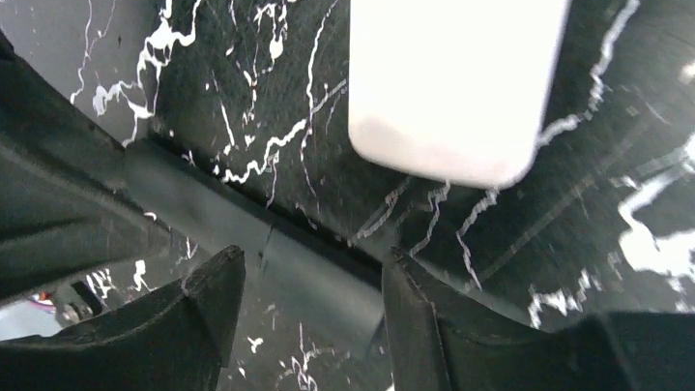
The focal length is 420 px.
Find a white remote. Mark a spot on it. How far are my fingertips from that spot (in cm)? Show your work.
Where the fingertips would meet: pixel (310, 256), depth ≈ 14.9 cm
White remote: pixel (458, 30), depth ≈ 10.1 cm
Forward = object depth − fingertip depth = 10.1 − 14.9 = -4.8 cm
Right of the fingertips ≈ 3.8 cm
Down from the fingertips ≈ -6.0 cm
Straight-line distance = √(forward² + right² + down²) = √((-4.8)² + 3.8² + (-6.0)²) = 8.6 cm
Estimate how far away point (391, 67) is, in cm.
11.4
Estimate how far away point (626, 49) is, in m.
0.099
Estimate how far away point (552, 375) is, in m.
0.044
